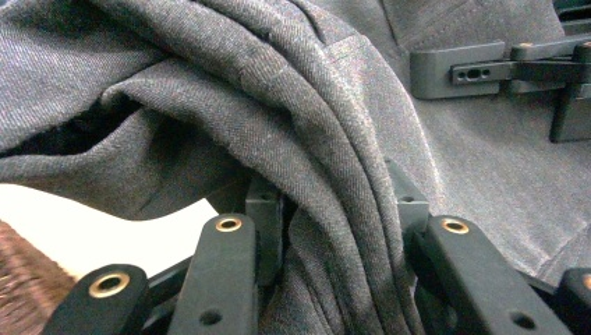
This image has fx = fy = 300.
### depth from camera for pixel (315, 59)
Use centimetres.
6.7 centimetres

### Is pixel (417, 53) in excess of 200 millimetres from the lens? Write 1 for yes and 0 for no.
0

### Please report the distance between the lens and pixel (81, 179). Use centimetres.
7.2 centimetres

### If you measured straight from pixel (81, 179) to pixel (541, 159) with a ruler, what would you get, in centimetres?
19.5 centimetres

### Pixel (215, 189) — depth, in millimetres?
97 millimetres

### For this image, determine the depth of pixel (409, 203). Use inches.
3.0 inches

